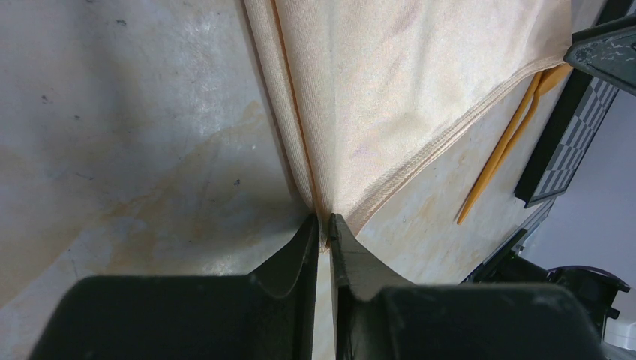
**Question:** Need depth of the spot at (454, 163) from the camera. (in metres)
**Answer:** 0.241

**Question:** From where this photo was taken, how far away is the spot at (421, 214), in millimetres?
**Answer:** 239

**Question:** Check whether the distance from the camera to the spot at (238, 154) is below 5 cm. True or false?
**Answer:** false

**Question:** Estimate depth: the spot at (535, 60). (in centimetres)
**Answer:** 23.9

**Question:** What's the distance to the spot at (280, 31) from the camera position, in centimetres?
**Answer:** 10.0

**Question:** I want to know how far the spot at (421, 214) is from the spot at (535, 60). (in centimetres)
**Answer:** 14.4

